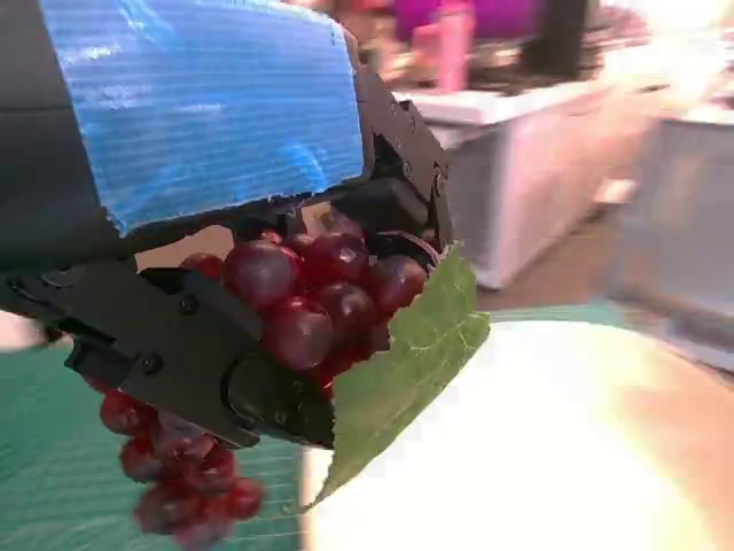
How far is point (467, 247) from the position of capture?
2253mm

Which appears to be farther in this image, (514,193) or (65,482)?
(514,193)

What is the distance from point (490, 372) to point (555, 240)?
2.415 meters

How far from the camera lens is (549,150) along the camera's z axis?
6.718 ft

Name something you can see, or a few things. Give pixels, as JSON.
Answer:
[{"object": "green leaf", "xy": [401, 366]}]

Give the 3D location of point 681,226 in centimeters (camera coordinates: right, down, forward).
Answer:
(65.4, -10.7, 92.0)

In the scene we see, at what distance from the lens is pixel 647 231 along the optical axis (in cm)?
96.0

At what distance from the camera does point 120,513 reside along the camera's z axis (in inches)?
9.99

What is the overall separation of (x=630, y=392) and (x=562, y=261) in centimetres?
234.8

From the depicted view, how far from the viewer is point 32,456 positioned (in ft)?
0.952

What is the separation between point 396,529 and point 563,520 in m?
0.090

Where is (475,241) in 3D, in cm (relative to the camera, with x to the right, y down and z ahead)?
(53.9, -18.0, 220.9)

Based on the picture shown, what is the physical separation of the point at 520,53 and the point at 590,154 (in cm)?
72.7

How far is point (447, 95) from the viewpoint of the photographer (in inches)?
63.85

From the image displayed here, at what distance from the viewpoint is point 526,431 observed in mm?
293

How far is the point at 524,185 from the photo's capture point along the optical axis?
79.20 inches

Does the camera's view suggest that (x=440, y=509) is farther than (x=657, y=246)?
No
